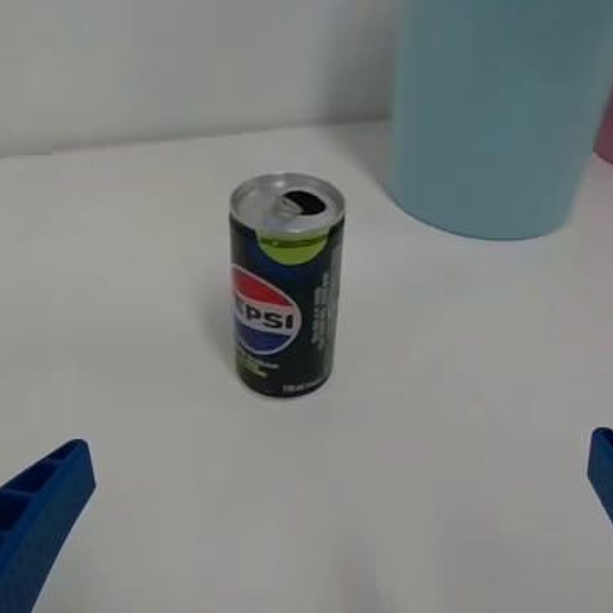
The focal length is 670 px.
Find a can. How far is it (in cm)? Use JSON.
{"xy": [286, 247], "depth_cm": 28.4}
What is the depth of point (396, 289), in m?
0.42
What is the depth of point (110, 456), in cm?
30.1
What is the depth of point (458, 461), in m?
0.31
